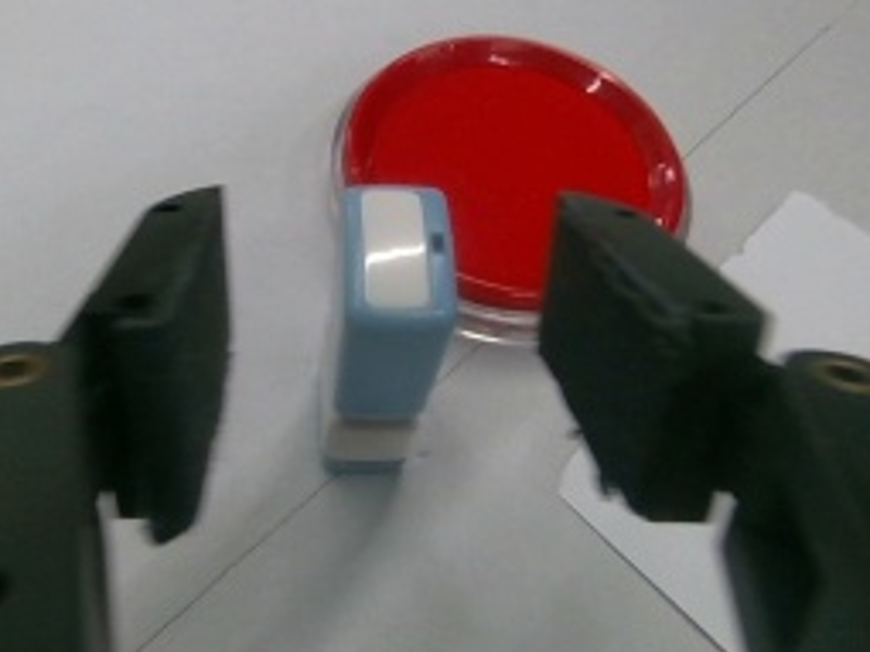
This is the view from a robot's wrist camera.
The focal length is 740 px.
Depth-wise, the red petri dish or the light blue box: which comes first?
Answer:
The light blue box
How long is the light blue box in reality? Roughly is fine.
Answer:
4 centimeters
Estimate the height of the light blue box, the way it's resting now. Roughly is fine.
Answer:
5 centimeters
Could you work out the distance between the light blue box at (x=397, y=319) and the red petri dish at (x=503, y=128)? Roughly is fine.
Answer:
8 centimeters
